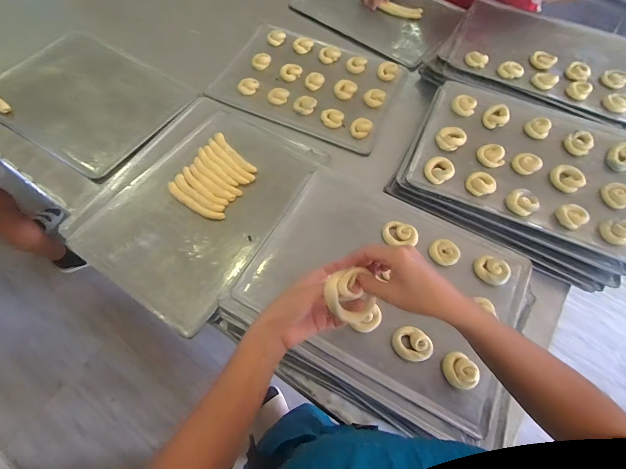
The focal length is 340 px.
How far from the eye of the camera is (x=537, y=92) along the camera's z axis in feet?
2.68

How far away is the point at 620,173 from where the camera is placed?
0.70 metres

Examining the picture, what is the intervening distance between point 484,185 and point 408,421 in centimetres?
45.2

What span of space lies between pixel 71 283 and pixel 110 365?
1.266 feet

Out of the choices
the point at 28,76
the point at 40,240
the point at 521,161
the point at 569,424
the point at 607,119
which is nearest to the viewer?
the point at 569,424

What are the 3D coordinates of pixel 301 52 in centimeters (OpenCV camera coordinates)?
(-3.1, -51.7, 95.8)

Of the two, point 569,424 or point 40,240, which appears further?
point 40,240

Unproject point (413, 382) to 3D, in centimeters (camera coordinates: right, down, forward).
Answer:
(16.0, 23.4, 53.3)

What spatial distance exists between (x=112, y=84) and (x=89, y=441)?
1.29m

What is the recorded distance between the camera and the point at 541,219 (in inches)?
25.46

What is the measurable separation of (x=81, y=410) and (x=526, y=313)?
158.1 cm

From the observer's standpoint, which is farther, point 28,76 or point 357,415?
point 28,76

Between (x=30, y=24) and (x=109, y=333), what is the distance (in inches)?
52.54

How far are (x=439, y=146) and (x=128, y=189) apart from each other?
2.202 feet

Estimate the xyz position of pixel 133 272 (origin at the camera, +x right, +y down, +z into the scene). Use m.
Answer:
(-0.337, 0.072, 0.634)

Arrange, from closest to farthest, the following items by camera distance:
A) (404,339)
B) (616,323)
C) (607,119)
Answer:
1. (404,339)
2. (607,119)
3. (616,323)

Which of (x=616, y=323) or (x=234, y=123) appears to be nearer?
(x=234, y=123)

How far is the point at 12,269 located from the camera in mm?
1532

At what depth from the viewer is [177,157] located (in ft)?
2.50

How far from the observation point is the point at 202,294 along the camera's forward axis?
0.61 metres

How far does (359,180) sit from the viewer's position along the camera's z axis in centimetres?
74.8

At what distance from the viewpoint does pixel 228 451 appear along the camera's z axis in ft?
1.20

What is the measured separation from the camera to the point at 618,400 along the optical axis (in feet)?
4.45
